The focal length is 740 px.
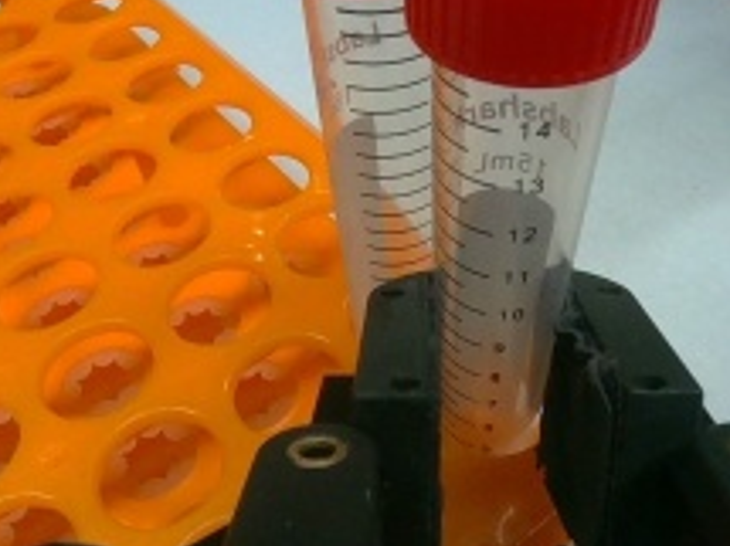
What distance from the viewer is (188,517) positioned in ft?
0.34

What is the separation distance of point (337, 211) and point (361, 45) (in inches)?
0.95

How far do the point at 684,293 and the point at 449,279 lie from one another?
126 mm

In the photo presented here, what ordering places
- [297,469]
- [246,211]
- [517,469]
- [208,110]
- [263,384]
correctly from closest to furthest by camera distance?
[297,469] → [517,469] → [263,384] → [246,211] → [208,110]

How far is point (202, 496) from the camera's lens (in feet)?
0.35

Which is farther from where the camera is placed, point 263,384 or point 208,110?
point 208,110

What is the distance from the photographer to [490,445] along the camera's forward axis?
9.4 centimetres

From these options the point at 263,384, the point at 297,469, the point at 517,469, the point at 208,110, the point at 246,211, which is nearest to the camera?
the point at 297,469

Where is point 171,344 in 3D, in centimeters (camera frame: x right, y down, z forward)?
(-3.1, 1.2, 12.3)

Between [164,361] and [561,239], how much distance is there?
0.07 meters

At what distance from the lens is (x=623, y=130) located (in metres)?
0.23

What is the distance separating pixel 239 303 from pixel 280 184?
0.03 metres

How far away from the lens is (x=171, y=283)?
132 millimetres

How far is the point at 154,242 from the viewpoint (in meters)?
0.14

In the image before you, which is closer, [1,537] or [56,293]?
[1,537]

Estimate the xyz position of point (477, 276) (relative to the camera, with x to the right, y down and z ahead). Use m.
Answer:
(0.011, 0.000, 0.074)

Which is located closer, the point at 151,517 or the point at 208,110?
the point at 151,517

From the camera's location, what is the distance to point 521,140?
5.9 cm

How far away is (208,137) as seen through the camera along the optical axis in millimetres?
166

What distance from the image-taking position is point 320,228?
0.466 feet

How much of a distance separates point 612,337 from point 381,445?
0.03m

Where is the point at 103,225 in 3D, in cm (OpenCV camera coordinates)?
(-4.9, -0.9, 14.4)

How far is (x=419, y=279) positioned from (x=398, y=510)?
0.03 metres
